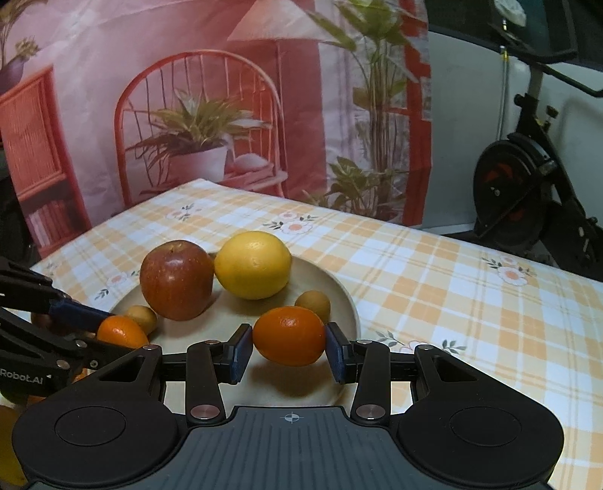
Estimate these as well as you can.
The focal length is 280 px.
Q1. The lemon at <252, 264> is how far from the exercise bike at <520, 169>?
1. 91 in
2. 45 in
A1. 2. 45 in

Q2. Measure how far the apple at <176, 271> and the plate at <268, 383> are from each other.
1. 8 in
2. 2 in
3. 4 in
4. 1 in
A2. 3. 4 in

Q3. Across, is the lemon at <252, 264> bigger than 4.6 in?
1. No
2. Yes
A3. 1. No

